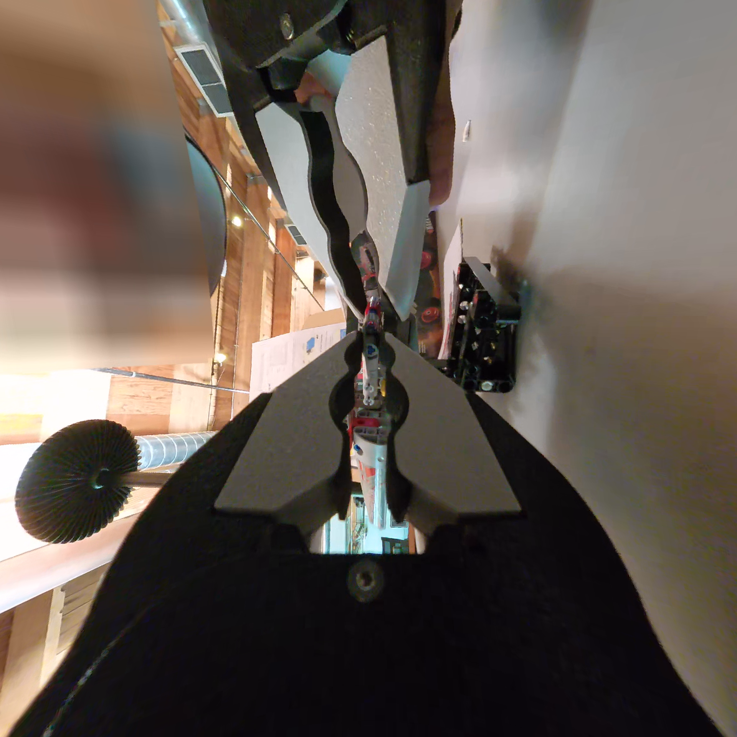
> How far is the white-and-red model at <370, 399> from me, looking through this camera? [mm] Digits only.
159
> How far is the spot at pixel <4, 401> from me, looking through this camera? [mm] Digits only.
2066
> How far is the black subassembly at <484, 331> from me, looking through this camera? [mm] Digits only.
137
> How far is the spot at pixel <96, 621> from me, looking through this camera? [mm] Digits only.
48
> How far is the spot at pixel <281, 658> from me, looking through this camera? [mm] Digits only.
42
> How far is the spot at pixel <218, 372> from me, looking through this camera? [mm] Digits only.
4392
